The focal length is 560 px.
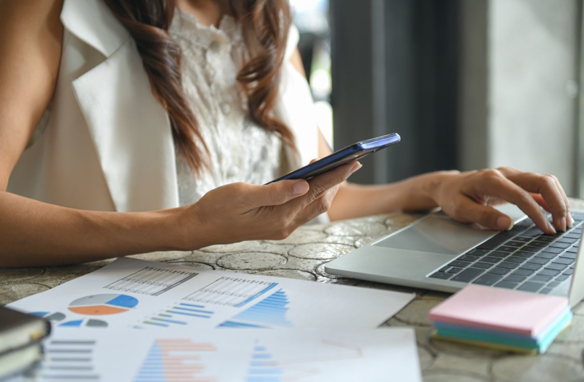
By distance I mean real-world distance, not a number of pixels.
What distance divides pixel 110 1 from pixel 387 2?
1.64 metres

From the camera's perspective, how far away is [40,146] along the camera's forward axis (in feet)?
3.71

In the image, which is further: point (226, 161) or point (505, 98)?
point (505, 98)

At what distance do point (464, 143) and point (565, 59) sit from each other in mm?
578

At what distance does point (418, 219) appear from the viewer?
1.05 m

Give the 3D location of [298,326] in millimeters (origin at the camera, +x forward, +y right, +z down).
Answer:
(514, 6, 125)

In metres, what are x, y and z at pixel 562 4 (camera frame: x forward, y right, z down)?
(2.46, 1.19, -0.82)

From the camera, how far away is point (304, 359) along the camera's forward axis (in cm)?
45

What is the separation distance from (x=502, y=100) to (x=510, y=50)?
220 millimetres

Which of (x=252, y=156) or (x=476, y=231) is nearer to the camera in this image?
(x=476, y=231)

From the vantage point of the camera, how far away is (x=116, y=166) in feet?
3.49

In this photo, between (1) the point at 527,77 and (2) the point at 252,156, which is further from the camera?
(1) the point at 527,77

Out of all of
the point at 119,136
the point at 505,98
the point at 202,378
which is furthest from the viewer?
the point at 505,98

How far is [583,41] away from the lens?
2.49 metres

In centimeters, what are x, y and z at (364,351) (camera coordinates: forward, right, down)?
(46, 6, 13)

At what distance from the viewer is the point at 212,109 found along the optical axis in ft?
3.96

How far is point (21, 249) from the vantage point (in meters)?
0.74

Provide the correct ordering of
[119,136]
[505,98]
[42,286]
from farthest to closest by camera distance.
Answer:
[505,98] → [119,136] → [42,286]

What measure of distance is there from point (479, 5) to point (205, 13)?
1.55 meters

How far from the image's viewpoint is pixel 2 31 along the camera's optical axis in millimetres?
916

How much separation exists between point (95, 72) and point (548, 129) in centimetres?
218

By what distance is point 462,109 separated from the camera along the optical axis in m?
2.55

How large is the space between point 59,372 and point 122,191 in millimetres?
679
